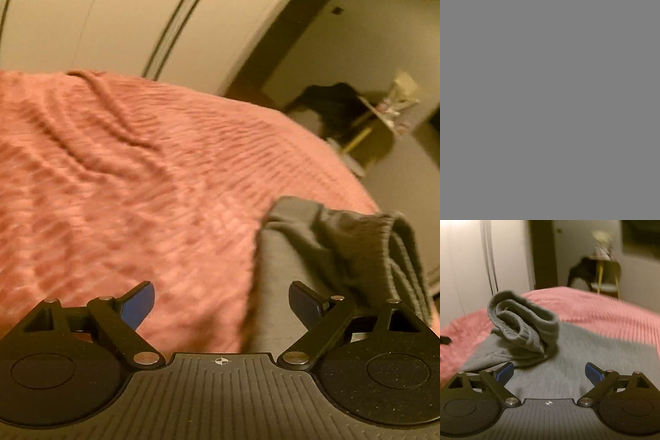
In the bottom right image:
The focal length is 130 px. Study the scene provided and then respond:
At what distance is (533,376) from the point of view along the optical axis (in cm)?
17.9

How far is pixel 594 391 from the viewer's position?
0.212 feet

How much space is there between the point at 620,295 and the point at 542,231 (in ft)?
7.176

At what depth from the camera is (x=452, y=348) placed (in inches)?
11.85

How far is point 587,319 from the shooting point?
36.2cm

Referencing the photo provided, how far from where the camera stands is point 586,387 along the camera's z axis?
0.161 metres

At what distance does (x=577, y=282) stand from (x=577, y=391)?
1.811m

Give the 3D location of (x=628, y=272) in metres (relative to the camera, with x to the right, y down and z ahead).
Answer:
(1.111, -0.818, 1.394)

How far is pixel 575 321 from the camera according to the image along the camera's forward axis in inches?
14.18

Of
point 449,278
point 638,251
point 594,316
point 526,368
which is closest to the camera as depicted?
point 526,368

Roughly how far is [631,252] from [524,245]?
1.422 metres

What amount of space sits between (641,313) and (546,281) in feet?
8.717

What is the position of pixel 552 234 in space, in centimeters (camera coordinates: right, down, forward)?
(5.5, -199.9, 207.0)

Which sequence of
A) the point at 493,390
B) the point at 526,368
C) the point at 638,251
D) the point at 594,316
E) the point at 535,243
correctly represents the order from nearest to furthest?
the point at 493,390, the point at 526,368, the point at 594,316, the point at 638,251, the point at 535,243

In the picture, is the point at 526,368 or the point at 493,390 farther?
the point at 526,368

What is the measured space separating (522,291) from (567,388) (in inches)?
57.96

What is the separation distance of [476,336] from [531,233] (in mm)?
3264

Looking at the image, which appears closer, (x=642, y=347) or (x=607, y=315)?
(x=642, y=347)

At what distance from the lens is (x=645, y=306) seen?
1.376m

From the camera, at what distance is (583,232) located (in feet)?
5.211

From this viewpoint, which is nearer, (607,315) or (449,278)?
(607,315)

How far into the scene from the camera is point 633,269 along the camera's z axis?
51.86 inches

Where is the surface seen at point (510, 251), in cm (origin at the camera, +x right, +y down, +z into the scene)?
(-44.3, -88.8, 118.4)
